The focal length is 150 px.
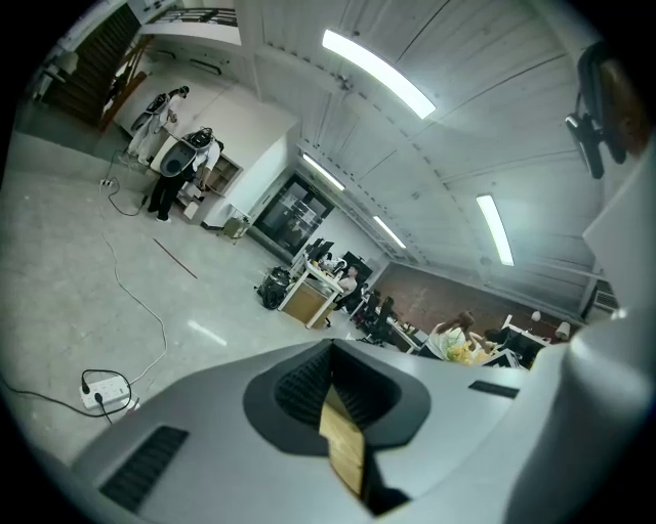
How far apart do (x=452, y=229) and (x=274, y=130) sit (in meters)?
3.836

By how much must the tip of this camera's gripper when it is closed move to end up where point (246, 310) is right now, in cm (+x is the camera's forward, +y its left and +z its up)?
(137.9, 87.2, -45.3)

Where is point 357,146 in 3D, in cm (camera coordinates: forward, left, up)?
(236.8, -51.6, 208.4)

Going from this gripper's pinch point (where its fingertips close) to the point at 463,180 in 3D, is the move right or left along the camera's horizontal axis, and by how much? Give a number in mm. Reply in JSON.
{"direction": "right", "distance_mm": 1761}

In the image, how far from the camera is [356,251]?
4.751m

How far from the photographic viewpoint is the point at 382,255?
16.370ft

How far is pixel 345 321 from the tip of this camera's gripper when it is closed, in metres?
3.920

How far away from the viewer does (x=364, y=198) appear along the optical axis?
11.863 feet

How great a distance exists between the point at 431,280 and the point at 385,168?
10.147 ft

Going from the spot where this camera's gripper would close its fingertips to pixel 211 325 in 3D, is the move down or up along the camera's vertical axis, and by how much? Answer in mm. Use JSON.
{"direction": "down", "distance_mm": 432}

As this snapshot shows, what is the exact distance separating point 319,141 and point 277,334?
368.4 cm

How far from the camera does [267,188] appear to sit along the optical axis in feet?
13.156

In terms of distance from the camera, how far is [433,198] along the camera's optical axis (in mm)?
2192

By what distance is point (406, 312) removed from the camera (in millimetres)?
3741

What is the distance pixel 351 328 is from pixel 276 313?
227.3 cm

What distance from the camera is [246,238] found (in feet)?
13.144

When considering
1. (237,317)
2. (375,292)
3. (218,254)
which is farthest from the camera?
(375,292)

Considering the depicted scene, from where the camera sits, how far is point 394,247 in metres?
4.568

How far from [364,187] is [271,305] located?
3249 millimetres

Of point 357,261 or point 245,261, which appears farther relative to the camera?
point 357,261

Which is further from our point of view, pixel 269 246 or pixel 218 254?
pixel 269 246

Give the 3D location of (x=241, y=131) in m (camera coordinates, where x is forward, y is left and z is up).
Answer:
(2.147, 1.626, 2.467)

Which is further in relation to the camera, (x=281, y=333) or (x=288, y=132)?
(x=288, y=132)

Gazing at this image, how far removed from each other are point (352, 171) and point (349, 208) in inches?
54.82

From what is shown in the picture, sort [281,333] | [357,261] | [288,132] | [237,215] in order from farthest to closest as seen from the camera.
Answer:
[357,261], [237,215], [288,132], [281,333]

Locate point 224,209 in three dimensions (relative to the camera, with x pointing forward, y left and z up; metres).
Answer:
(2.579, 1.992, 1.038)

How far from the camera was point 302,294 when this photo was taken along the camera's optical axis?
2.050 meters
